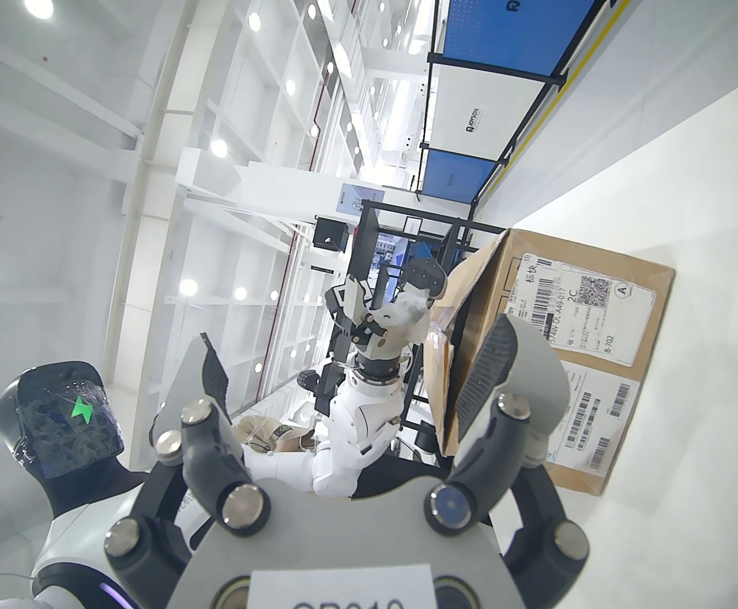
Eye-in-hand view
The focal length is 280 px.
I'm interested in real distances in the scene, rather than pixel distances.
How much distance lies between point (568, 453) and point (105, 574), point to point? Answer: About 56.4 cm
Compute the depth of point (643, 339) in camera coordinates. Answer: About 24.1 cm
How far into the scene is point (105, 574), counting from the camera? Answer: About 31.8 cm
